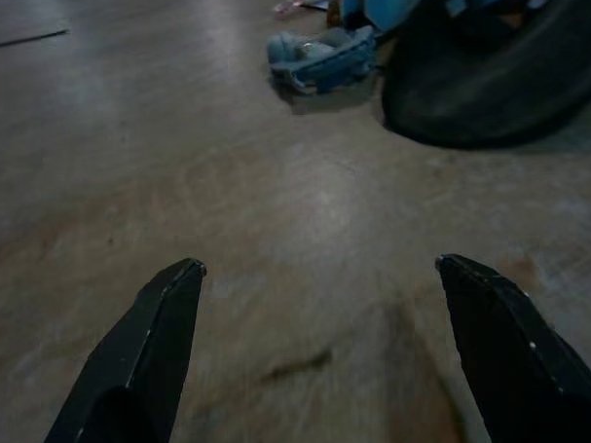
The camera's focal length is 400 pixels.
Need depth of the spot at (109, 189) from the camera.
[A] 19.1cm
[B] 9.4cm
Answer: A
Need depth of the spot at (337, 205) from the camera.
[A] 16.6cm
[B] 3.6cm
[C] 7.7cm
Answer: A
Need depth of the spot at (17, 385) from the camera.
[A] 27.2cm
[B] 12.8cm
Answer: B
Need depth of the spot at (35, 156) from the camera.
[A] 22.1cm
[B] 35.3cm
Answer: A
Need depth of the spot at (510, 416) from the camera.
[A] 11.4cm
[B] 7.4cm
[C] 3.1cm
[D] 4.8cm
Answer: B
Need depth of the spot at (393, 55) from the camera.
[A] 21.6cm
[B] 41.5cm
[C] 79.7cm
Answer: A
